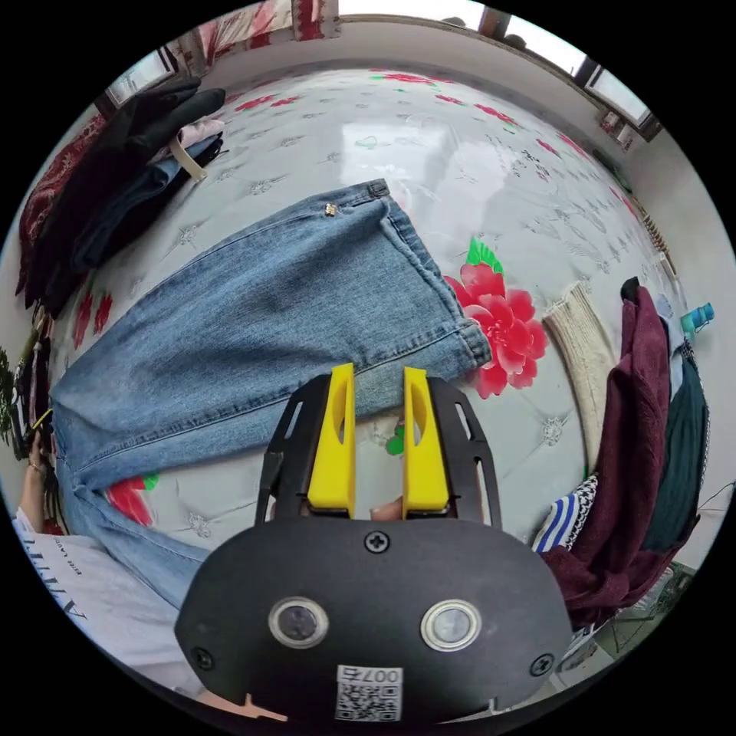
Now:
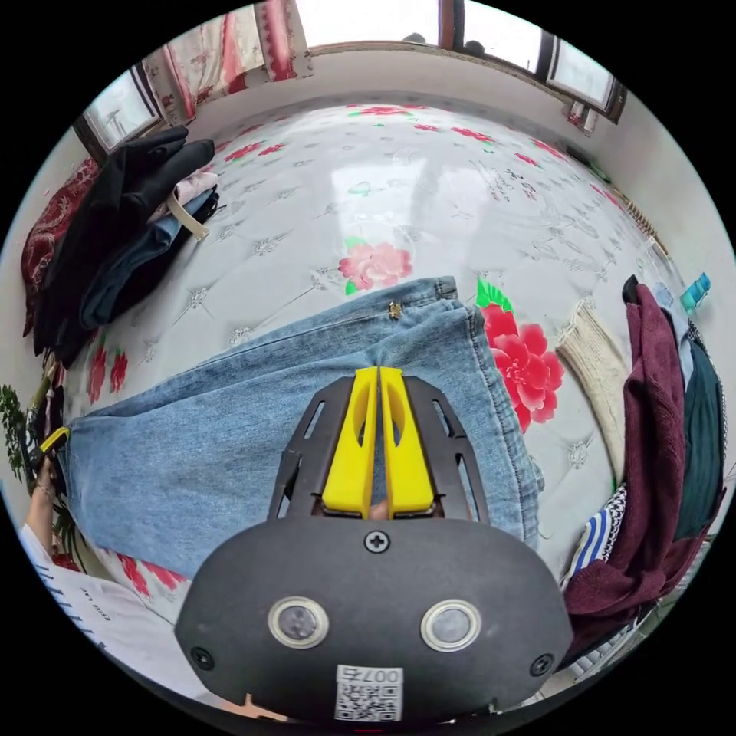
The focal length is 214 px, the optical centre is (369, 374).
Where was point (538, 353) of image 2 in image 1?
[523, 319]
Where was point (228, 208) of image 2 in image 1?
[230, 152]
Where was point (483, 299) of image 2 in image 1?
[474, 257]
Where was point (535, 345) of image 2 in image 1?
[521, 311]
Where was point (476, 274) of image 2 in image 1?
[471, 233]
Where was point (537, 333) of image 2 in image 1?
[526, 300]
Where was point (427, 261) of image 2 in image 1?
[422, 213]
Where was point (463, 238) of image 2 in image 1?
[463, 199]
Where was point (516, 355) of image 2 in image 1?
[500, 316]
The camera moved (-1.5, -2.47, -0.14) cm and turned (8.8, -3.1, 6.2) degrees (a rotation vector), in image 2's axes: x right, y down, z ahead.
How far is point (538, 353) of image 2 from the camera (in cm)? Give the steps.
In image 1: (523, 319)
Lens distortion: too large to triangulate
Depth by eye ≈ 19.5 cm
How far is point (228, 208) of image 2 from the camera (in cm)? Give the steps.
In image 1: (230, 152)
Lens distortion: too large to triangulate
Depth by eye ≈ 28.9 cm
